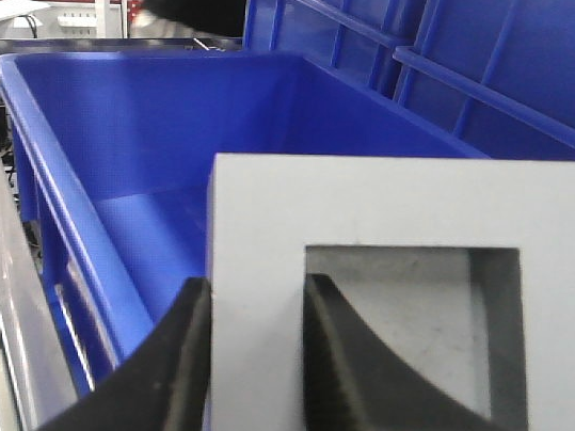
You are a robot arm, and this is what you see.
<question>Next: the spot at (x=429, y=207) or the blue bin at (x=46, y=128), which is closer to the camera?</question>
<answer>spot at (x=429, y=207)</answer>
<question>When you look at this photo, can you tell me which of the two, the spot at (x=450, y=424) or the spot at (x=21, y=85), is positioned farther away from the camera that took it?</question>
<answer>spot at (x=21, y=85)</answer>
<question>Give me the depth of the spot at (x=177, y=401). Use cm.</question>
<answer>7</answer>
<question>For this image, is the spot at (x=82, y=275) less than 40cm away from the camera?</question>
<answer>yes</answer>
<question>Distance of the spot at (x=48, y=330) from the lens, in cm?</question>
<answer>30</answer>
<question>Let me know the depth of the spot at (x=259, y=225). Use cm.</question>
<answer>11</answer>
